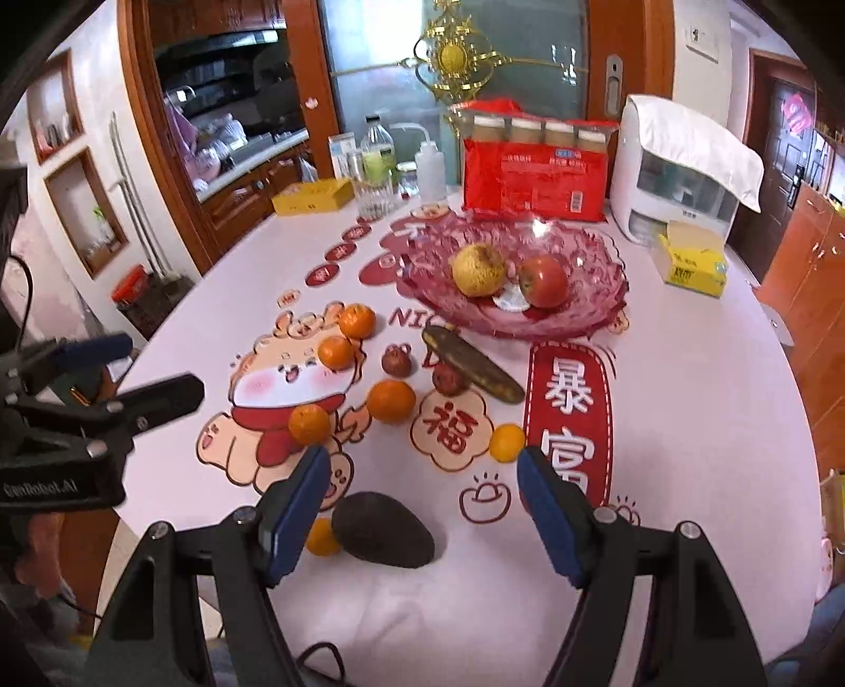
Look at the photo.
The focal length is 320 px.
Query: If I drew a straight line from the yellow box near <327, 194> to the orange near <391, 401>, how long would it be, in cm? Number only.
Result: 55.3
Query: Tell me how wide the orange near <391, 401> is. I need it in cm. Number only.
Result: 4.4
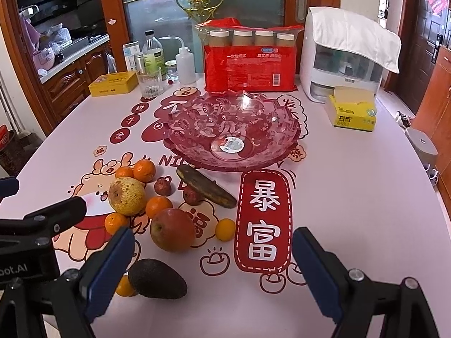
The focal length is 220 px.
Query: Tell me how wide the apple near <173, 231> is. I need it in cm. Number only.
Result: 6.6
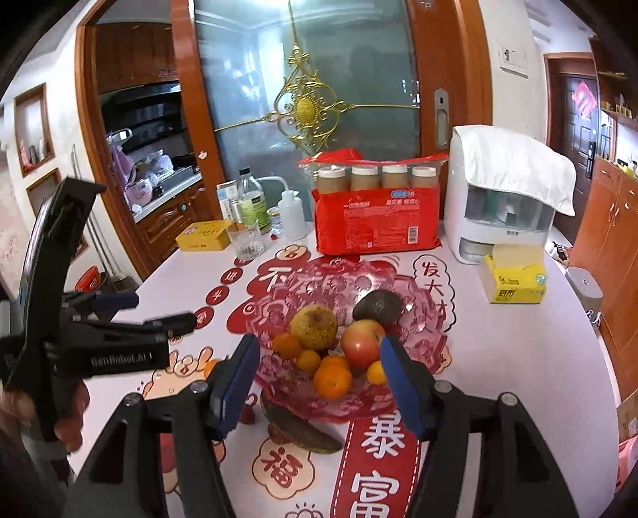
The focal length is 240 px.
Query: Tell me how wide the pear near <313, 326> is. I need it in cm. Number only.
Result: 6.6
